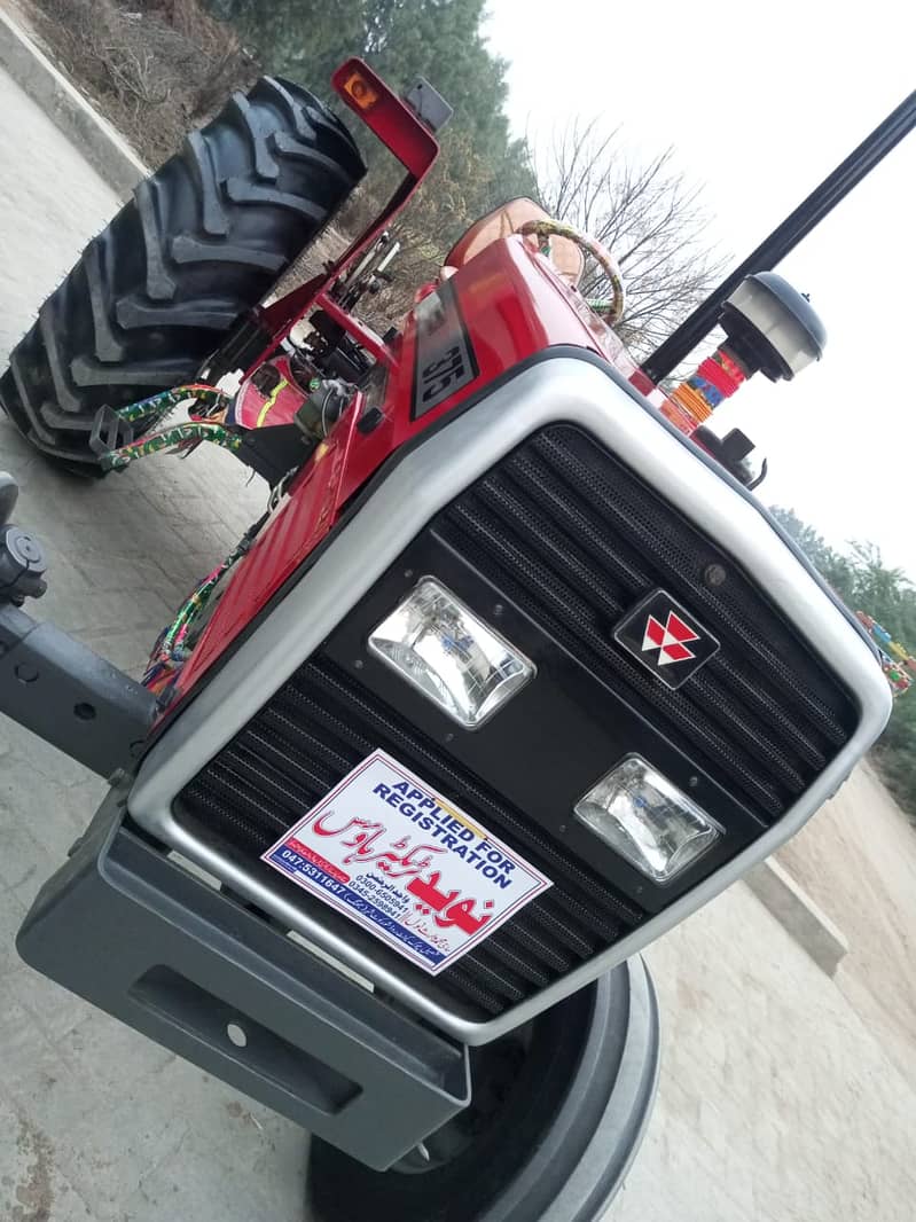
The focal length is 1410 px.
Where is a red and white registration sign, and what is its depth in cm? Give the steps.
Location: (407, 866)
Opposite edges: (302, 819), (515, 911)
Size in the image = √((515 - 302)² + (911 - 819)²) = 232 px
Real size ≈ 25.8 cm
Distance from the camera = focal length × real size / size in the image = 1410 × 25.8 / 232 = 156.8 cm
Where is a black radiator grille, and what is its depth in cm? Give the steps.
Location: (578, 602)
Opposite edges: (245, 855), (759, 592)
Size in the image = √((759 - 245)² + (855 - 592)²) = 577 px
Real size ≈ 60.3 cm
Distance from the camera = focal length × real size / size in the image = 1410 × 60.3 / 577 = 147.4 cm
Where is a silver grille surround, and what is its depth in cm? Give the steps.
Location: (373, 557)
Opposite edges: (141, 820), (758, 508)
Size in the image = √((758 - 141)² + (820 - 508)²) = 691 px
Real size ≈ 69.6 cm
Distance from the camera = focal length × real size / size in the image = 1410 × 69.6 / 691 = 142.0 cm
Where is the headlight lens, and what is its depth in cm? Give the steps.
Location: (451, 653)
Opposite edges: (392, 611), (508, 698)
Size in the image = √((508 - 392)² + (698 - 611)²) = 145 px
Real size ≈ 14.9 cm
Distance from the camera = focal length × real size / size in the image = 1410 × 14.9 / 145 = 144.9 cm
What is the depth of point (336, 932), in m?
1.61
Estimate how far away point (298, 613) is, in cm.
144.3
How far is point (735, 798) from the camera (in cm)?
151.2
